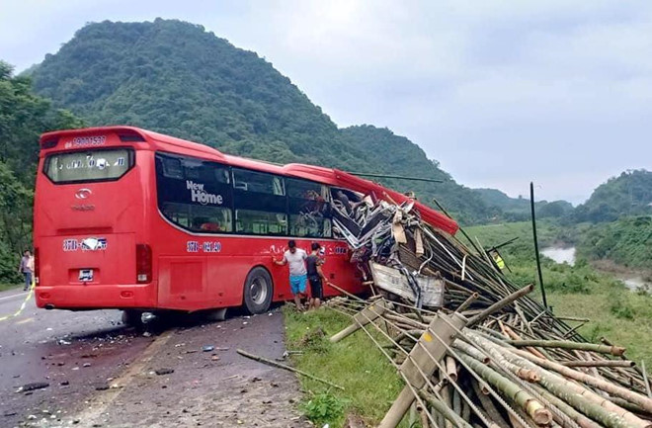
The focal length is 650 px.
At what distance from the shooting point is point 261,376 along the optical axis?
6965 millimetres

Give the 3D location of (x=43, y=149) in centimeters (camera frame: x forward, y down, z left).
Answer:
(1052, -104, 458)

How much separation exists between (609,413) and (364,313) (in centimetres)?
537

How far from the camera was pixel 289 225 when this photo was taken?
44.7ft

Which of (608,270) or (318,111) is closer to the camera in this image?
(608,270)

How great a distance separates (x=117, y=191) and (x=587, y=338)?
950 cm

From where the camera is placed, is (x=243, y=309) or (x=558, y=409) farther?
(x=243, y=309)

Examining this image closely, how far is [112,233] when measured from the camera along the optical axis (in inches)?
392

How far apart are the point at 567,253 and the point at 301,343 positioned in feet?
188

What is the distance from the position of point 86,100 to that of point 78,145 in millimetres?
63558

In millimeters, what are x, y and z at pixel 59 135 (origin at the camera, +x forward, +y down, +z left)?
(10344, -1245, 4247)

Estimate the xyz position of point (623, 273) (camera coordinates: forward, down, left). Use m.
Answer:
(42.59, 3.89, -19.57)

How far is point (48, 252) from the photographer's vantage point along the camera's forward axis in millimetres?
10336

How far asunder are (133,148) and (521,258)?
3384 cm

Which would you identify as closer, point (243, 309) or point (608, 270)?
point (243, 309)

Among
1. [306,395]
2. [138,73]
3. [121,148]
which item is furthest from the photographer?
[138,73]

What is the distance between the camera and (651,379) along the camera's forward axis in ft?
21.6

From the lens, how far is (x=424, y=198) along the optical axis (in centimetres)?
6244

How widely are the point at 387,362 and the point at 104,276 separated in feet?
16.1

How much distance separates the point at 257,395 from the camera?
6188mm

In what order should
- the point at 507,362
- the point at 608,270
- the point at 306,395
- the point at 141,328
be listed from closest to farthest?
the point at 507,362 < the point at 306,395 < the point at 141,328 < the point at 608,270

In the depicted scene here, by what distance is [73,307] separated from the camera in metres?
10.3

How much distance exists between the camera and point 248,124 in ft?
222
